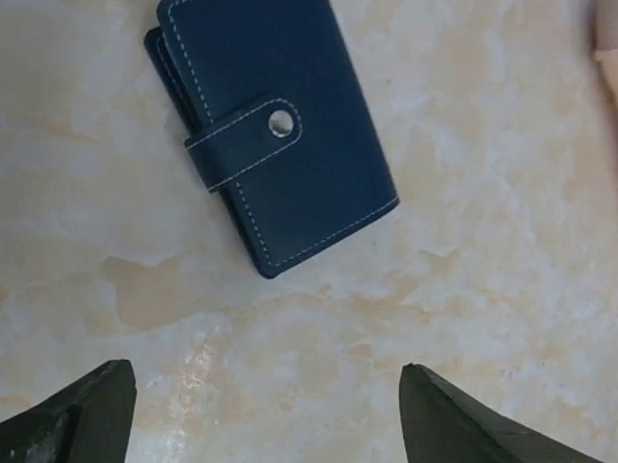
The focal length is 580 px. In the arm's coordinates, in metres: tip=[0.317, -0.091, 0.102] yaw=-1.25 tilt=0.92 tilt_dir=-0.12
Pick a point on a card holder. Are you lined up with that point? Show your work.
Card holder: at (246, 50)
Spot straight below the gripper: (154, 341)
Gap right in the picture ≈ 0.027 m
Gap up in the picture ≈ 0.106 m
Picture right, in the arm's axes = (cos(yaw), sin(yaw)) = (cos(-1.25), sin(-1.25)) = (0.315, -0.949)
Picture up, in the arm's axes = (-sin(yaw), cos(yaw)) = (0.949, 0.315)
Move = gap right × picture right + gap up × picture up = 0.027 × (0.315, -0.949) + 0.106 × (0.949, 0.315) = (0.109, 0.008) m
Goal = tip + move = (0.317, -0.091) + (0.109, 0.008) = (0.426, -0.083) m
Distance to move = √(0.109² + 0.008²) = 0.109 m
Lined up (within 0.02 m)? 0.109 ≥ 0.02, so no
